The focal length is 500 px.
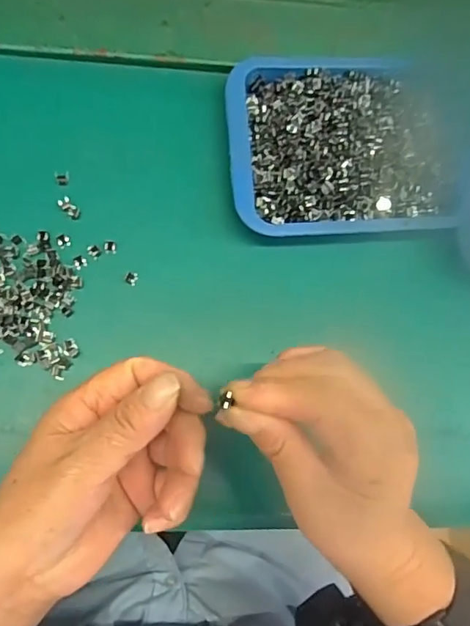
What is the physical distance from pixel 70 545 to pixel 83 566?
2.0 centimetres

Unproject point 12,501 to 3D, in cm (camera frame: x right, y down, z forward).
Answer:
(-9.4, 8.0, 19.8)

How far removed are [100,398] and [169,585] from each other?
0.226 meters

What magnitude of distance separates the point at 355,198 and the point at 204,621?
1.035ft

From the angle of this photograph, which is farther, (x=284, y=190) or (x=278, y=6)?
(x=278, y=6)

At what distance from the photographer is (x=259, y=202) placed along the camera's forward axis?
12.85 inches

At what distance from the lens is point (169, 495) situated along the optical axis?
0.716 feet

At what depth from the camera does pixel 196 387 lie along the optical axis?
225mm

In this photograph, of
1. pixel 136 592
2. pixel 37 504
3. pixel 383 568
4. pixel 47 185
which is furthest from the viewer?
pixel 136 592

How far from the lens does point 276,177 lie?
328 mm

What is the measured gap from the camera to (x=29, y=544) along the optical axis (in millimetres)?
193

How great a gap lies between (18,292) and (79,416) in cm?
11.8

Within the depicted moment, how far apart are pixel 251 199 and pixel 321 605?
0.813ft

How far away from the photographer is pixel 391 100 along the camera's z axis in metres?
0.351

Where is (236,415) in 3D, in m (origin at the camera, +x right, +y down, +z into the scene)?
(0.000, 0.045, 0.210)

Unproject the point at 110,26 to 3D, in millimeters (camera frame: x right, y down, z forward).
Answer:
(-83, -185, 352)

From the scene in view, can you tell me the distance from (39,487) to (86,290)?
0.144 metres

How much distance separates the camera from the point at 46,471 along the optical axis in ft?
0.655

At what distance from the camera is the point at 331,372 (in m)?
0.209

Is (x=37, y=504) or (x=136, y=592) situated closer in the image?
(x=37, y=504)

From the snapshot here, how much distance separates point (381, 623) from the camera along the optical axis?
0.248m

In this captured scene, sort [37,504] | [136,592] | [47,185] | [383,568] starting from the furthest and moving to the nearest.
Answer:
[136,592] > [47,185] > [383,568] > [37,504]

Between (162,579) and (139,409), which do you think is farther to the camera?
(162,579)
